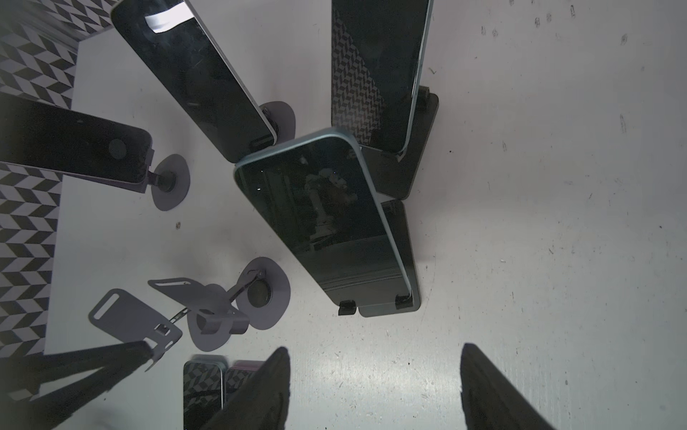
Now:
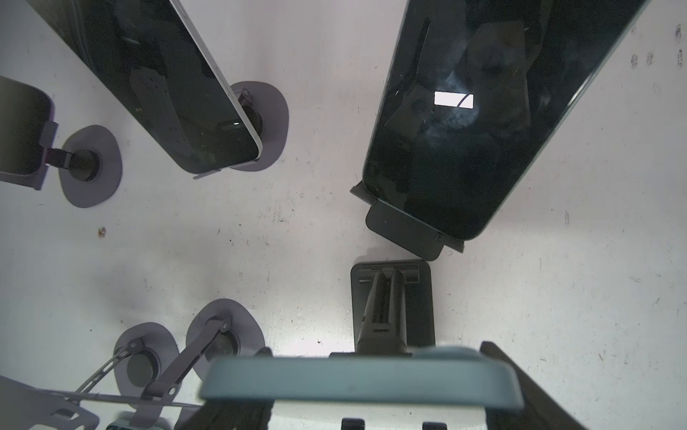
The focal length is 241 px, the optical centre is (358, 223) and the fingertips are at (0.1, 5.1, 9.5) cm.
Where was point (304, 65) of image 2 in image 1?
[303, 83]
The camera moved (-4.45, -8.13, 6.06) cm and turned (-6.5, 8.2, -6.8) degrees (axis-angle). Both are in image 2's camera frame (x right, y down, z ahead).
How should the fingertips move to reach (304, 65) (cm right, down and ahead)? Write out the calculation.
Match in image 1: (303, 83)
Lens distortion: small, but non-square pixels can throw off triangulation
Depth by eye: about 23.6 cm
Right of the camera: about -5.3 cm
Down from the camera: about -14.5 cm
From the fingertips = (right, down, depth) - fingertips = (-5.3, -14.5, 23.6) - (0.1, 5.1, 9.5) = (-5.4, -19.6, 14.1) cm
Would the fingertips close on that exact spot? no
